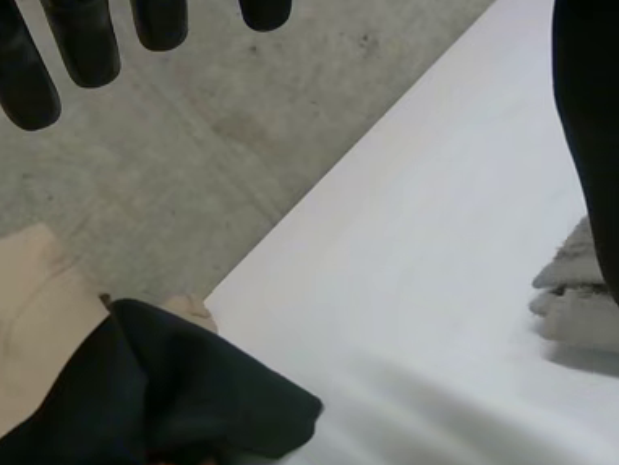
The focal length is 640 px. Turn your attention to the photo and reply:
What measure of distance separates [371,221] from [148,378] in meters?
0.26

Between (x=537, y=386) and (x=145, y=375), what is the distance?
0.596 feet

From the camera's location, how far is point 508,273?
33.9 cm

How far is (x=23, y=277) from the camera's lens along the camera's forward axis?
0.29 metres

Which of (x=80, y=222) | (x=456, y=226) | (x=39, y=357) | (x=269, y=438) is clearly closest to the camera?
(x=39, y=357)

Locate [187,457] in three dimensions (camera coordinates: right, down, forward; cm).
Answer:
(-6.7, 12.4, 34.0)

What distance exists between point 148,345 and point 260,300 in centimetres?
24.5

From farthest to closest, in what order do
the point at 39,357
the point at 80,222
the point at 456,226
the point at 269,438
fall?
the point at 80,222
the point at 456,226
the point at 269,438
the point at 39,357

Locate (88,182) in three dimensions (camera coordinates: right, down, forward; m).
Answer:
(-0.217, -0.049, 0.620)

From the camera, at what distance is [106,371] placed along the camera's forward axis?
293mm

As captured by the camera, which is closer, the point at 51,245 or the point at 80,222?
the point at 51,245

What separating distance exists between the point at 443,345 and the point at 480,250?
7.3cm

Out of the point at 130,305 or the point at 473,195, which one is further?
the point at 473,195

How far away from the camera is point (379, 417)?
0.31 m

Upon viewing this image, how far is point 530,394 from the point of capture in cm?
26.2

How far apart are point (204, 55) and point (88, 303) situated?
42.2 cm

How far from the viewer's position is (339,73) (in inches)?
28.35

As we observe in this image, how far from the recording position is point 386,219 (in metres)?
0.50

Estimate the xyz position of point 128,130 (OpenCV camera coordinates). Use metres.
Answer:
(-0.180, -0.101, 0.633)

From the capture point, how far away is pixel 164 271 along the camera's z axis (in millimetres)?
655

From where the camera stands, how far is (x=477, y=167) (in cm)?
45.9

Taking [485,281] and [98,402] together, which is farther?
[485,281]

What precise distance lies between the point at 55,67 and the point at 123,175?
118mm
